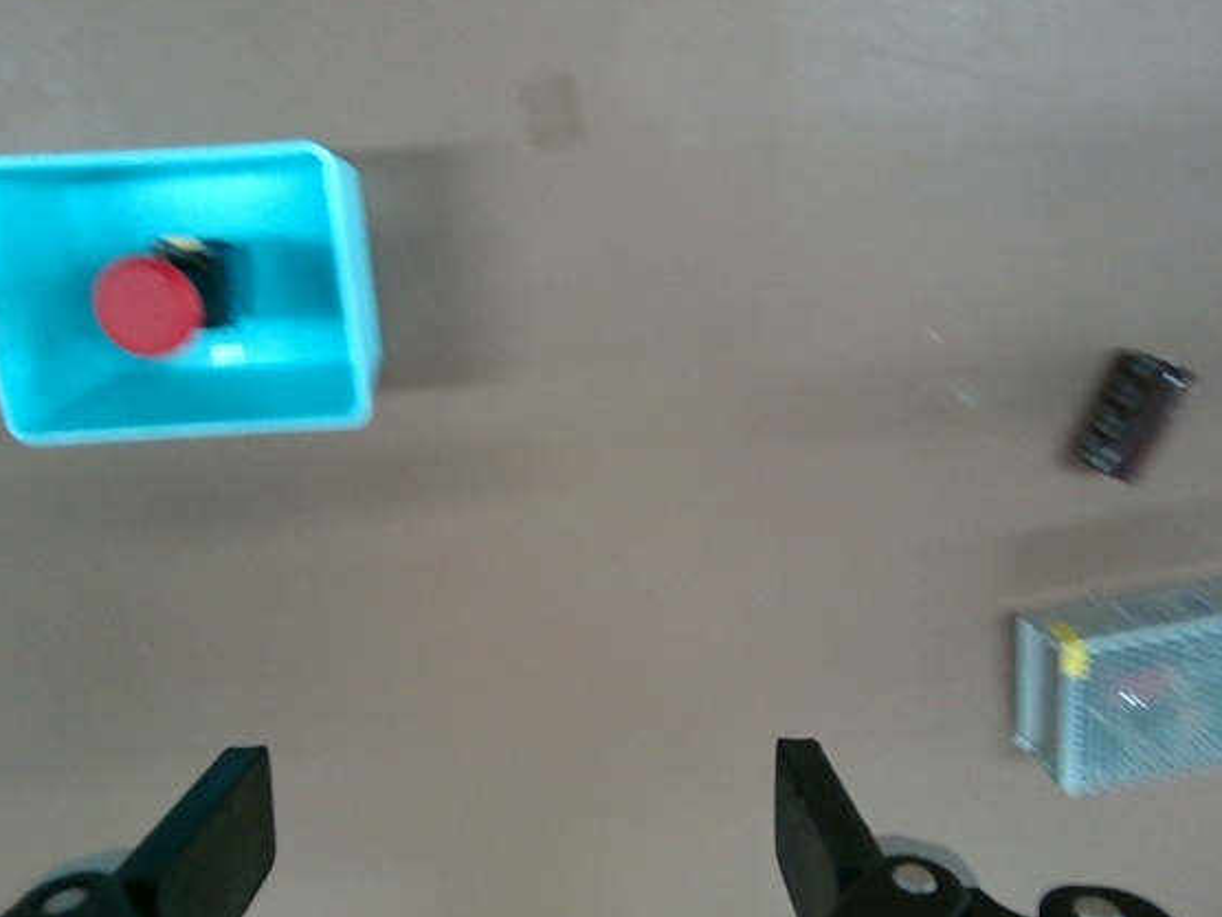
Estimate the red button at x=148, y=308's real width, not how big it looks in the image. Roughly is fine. 4cm
